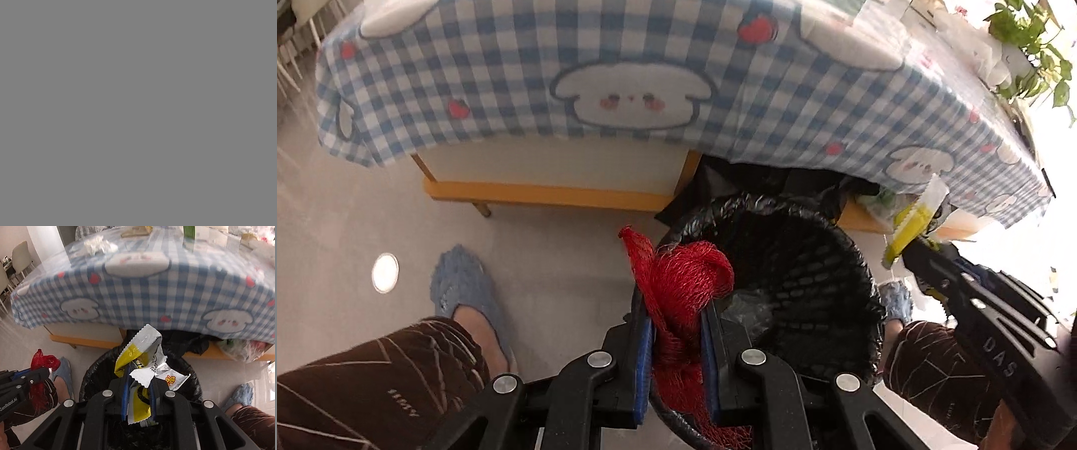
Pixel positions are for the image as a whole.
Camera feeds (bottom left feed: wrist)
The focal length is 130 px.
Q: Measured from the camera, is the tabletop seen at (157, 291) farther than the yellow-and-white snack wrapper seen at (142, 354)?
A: yes
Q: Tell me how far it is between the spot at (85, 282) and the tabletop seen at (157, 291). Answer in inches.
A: 5.2 inches
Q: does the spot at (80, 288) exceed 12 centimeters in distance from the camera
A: yes
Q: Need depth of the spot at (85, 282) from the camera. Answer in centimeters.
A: 20.1 centimeters
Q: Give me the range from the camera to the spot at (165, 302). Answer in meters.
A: 0.212 meters
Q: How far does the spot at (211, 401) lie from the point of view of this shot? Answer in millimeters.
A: 64 millimeters
